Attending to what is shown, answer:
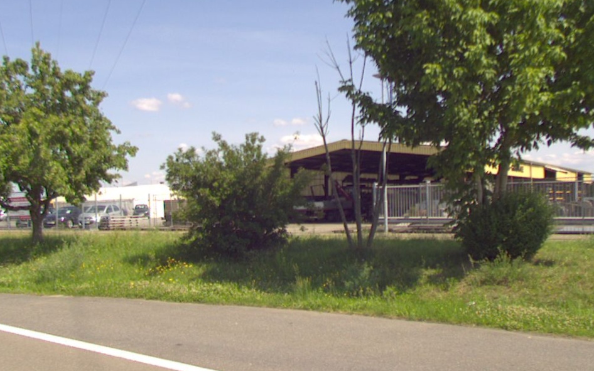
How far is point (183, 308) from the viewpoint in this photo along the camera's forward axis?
10.6m

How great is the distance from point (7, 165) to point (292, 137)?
8.54 meters

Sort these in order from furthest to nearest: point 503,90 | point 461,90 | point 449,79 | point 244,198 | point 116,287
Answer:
point 244,198
point 116,287
point 461,90
point 503,90
point 449,79

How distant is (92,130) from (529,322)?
44.1 ft

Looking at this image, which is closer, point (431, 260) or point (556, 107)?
point (556, 107)

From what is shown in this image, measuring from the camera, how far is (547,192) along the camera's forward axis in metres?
11.6

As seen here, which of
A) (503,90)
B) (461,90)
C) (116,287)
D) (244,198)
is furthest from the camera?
(244,198)

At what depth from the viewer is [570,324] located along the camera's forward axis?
322 inches

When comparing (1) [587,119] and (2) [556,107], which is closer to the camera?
(2) [556,107]

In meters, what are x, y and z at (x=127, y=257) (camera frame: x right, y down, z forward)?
(-4.31, 1.77, 15.64)

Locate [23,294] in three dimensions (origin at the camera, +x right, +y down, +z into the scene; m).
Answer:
(-5.78, 2.25, 12.87)

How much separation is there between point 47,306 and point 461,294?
730cm

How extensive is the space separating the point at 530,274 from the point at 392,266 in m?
2.70

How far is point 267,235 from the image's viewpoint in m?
14.0

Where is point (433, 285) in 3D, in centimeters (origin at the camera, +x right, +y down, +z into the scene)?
(237, 171, 1102)

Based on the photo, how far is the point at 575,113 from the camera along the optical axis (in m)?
11.0

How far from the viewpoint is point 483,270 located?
11264 mm

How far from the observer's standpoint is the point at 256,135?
1481 cm

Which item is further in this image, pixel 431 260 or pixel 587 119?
pixel 431 260

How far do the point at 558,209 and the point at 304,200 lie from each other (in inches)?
205

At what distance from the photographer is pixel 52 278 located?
13.5m

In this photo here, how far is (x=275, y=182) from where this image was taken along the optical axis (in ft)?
46.7

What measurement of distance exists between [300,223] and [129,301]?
15.4 feet
